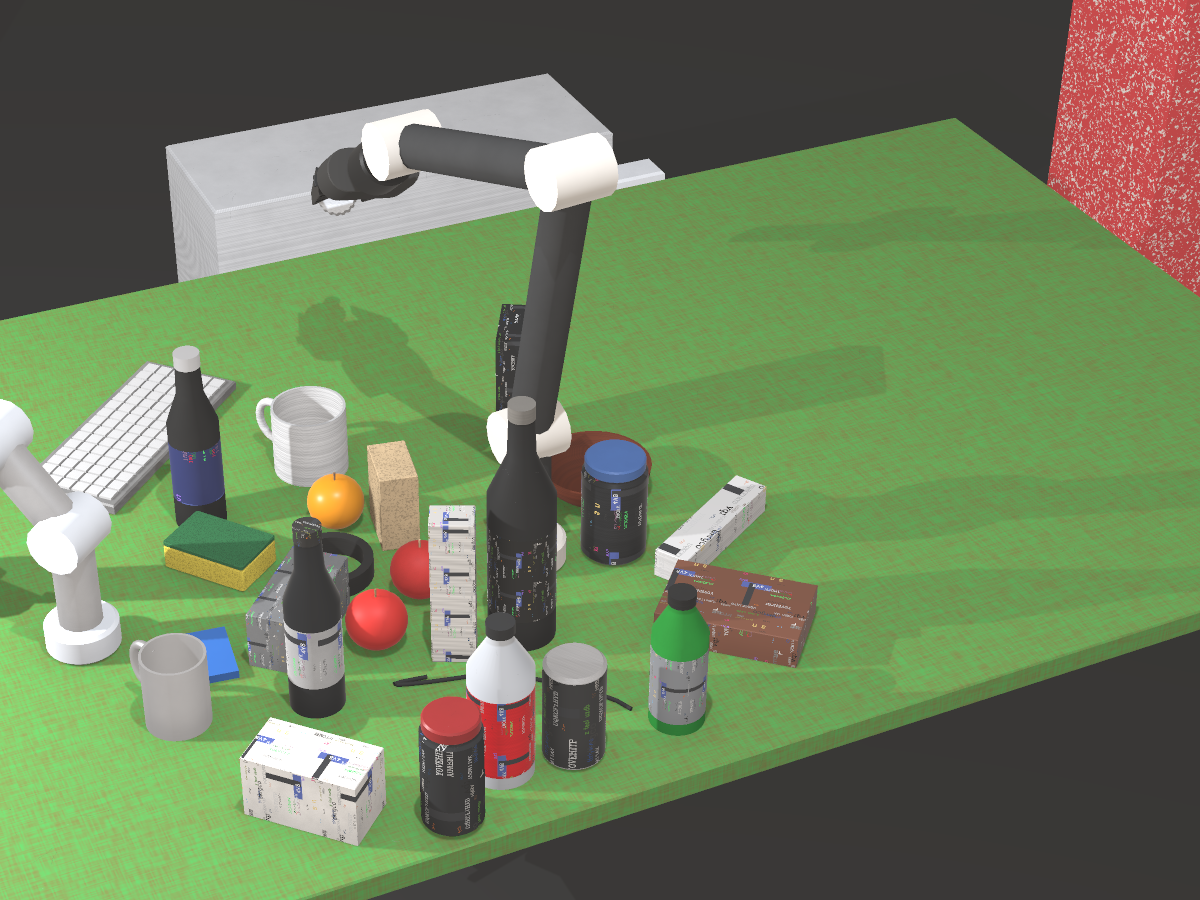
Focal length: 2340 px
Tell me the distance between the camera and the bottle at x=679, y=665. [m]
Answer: 2.41m
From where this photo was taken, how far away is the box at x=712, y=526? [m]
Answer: 2.71m
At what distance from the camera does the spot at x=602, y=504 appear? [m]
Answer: 2.66m
